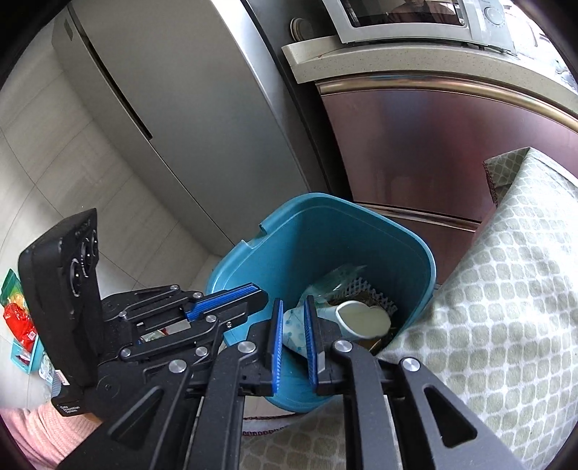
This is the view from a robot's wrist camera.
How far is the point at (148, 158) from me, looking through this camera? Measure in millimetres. ~669 millimetres
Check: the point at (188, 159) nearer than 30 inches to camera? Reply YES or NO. YES
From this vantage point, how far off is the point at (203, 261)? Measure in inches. ~54.0 inches
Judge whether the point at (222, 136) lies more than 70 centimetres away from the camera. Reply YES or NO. NO
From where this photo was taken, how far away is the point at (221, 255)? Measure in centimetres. ~134.9 centimetres
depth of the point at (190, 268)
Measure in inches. ~51.3 inches
